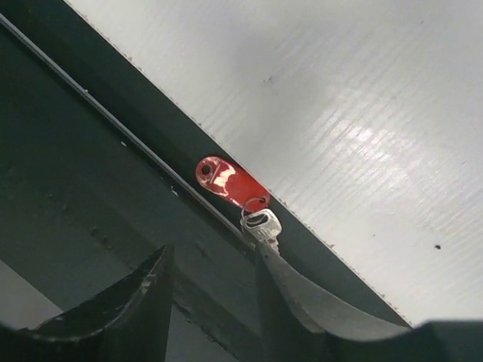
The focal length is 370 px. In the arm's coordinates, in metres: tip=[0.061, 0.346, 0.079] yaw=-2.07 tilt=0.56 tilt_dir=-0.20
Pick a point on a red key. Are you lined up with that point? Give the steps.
Red key: pixel (219, 176)
Where the gripper would land: (236, 200)
Error right in the picture ≈ -0.009 m
Error up in the picture ≈ 0.013 m
Picture right, in the arm's axes = (cos(yaw), sin(yaw)) = (cos(-2.07), sin(-2.07)) = (-0.479, -0.878)
Picture up, in the arm's axes = (-sin(yaw), cos(yaw)) = (0.878, -0.479)
Move = error right · picture right + error up · picture up = -0.009 · (-0.479, -0.878) + 0.013 · (0.878, -0.479) = (0.016, 0.002) m
New position = tip + move = (0.061, 0.346) + (0.016, 0.002) = (0.077, 0.348) m
Distance to move = √(0.016² + 0.002²) = 0.016 m
Lined up (within 0.02 m)? 0.016 < 0.02, so yes
